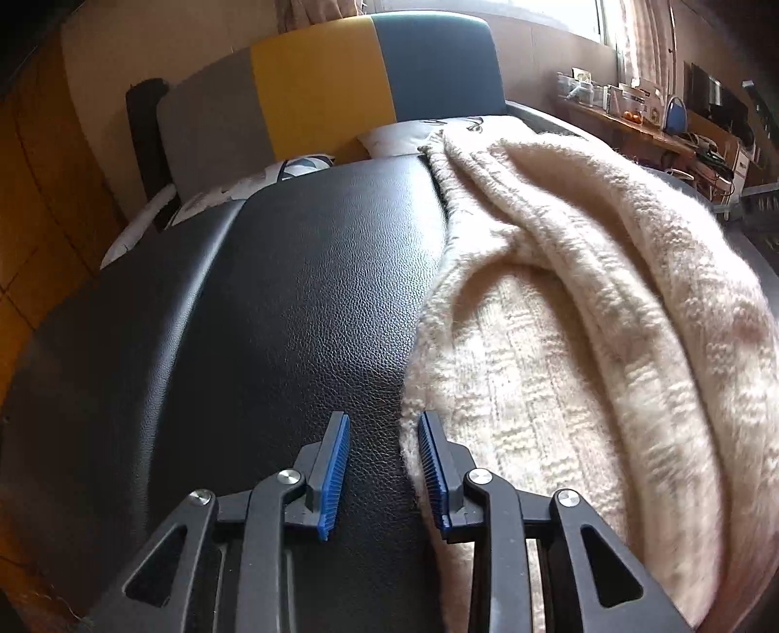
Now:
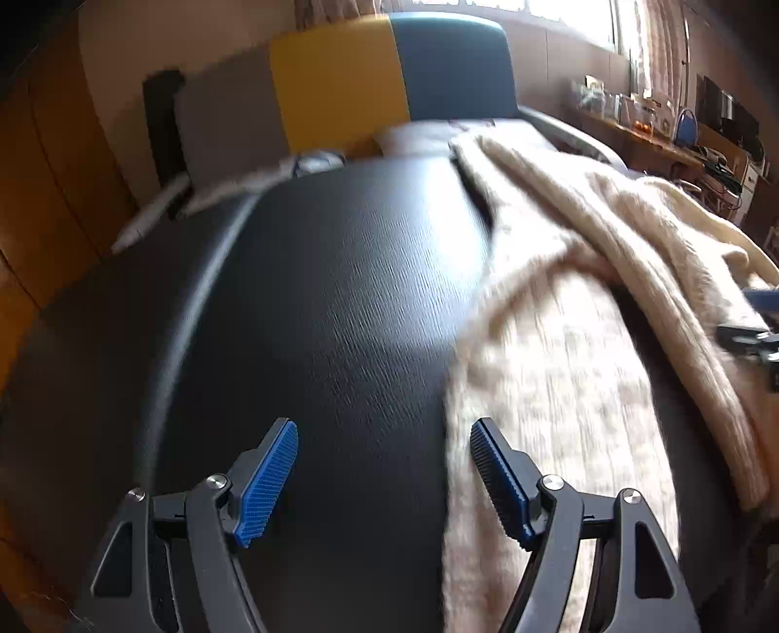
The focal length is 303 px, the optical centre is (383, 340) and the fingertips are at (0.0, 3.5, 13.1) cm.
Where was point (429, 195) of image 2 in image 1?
[411, 195]
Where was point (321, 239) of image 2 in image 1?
[301, 244]
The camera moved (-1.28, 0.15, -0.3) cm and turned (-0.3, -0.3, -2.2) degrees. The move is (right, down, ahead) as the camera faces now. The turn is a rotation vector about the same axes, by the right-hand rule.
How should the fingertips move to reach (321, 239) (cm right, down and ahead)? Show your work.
Match in image 1: (301, 244)
Lens distortion: small
Corrected for the turn = (301, 244) rotated by (0.3, 0.3, 2.2) degrees = (306, 239)
Shift in x = 306 - 321 = -15 px
Pixels from centre = 306 - 383 = -77 px
Depth = (focal length * move right - pixels from centre * move ahead) / shift = (303 * (-1.28) - (-77) * (-0.3)) / (-15) = (-387.84 - 23.1) / (-15) = -410.94 / (-15) = 27.4 cm
Right of the camera: about -6.0 cm
Down from the camera: about -9.6 cm
Offset = (right, down, depth) - fingertips = (-6.0, -9.6, 27.4) - (0.0, 3.5, 13.1) = (-6.0, -13.1, 14.3) cm
Would closing now pinch that exact spot? no
